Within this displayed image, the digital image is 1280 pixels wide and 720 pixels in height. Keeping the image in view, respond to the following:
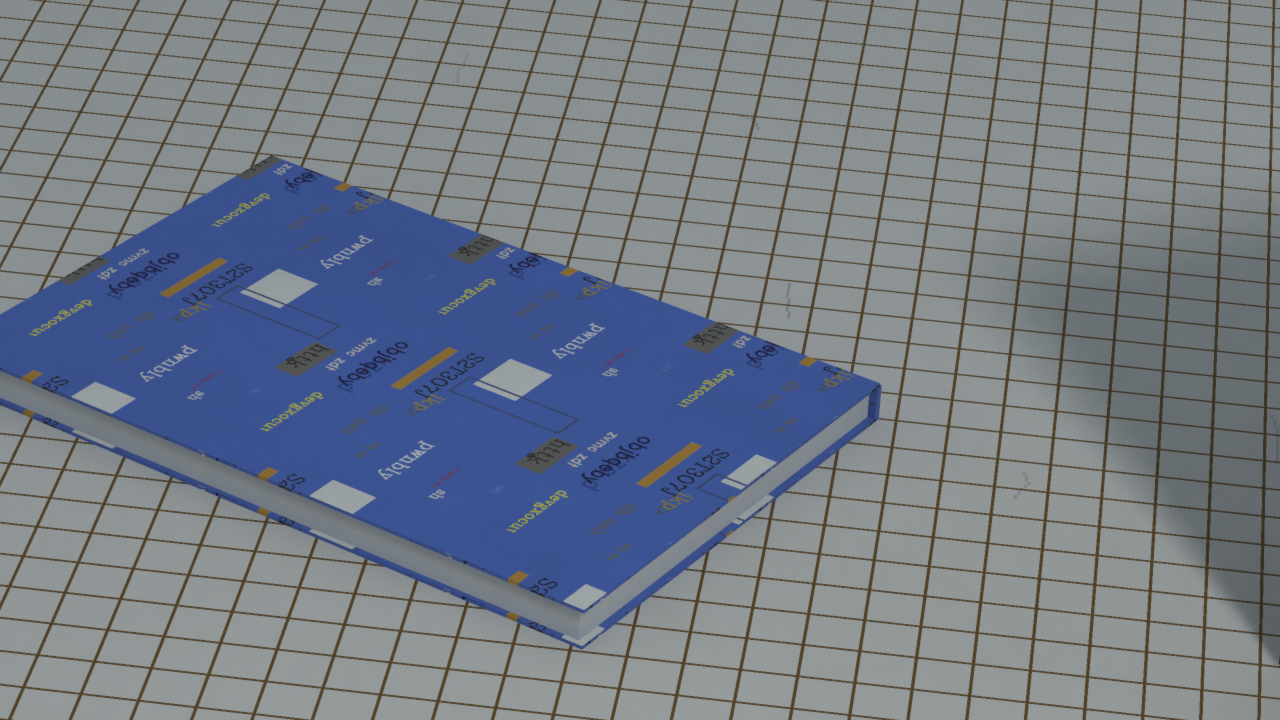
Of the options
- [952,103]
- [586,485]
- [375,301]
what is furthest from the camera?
[952,103]

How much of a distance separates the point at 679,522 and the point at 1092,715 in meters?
0.112

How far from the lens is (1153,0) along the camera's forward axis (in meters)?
1.389

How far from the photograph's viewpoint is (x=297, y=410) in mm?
1135

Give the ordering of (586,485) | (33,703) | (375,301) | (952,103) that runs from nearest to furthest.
(33,703), (586,485), (375,301), (952,103)

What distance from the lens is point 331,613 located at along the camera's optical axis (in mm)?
1077

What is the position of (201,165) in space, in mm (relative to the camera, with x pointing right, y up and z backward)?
(-121, 54, -1267)

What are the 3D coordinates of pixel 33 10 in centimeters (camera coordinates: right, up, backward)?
(-17.8, 10.3, -134.5)

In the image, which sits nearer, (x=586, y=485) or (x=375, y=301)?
(x=586, y=485)

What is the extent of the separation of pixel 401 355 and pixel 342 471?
58mm

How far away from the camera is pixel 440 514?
1097mm

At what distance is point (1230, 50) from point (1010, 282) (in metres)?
0.166

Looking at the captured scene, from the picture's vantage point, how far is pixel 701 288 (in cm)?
122.1

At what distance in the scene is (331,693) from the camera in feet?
3.442

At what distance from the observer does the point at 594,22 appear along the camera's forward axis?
1357mm

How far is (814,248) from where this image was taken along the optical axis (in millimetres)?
1243

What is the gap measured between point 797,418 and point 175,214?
187mm

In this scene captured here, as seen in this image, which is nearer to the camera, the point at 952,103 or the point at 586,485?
the point at 586,485

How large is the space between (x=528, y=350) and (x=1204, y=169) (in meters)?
0.234

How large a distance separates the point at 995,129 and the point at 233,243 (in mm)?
235

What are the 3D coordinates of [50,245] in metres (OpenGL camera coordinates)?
(-0.157, 0.031, -1.224)

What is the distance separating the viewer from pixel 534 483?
3.645 feet

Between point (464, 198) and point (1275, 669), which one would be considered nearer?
point (1275, 669)
